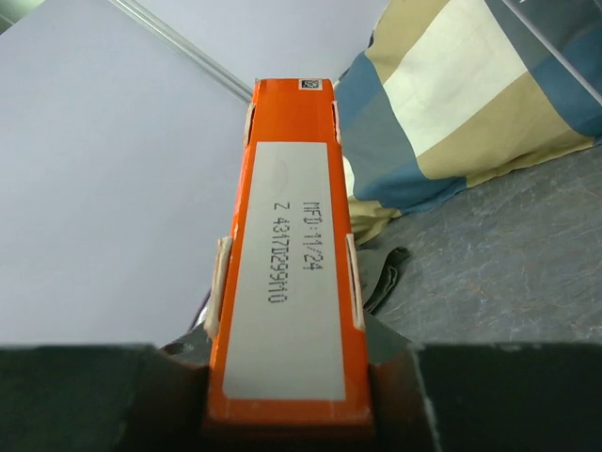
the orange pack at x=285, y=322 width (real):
2.9cm
